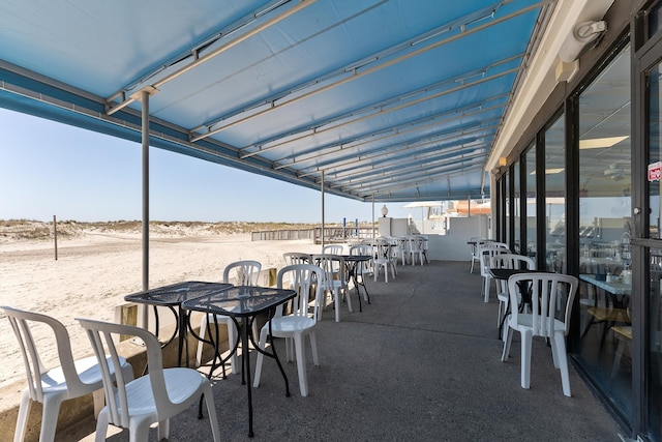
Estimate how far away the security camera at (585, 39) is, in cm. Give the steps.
Edge pixels: (560, 60), (603, 20)
Physical span ≈ 40.7 cm
Span in the image = sqrt((603 - 560)^2 + (60 - 20)^2) = 59 px
Focal length ≈ 310 px
Distance = focal length * physical span / span in the image = 310 * 40.7 / 59 = 213.8 cm
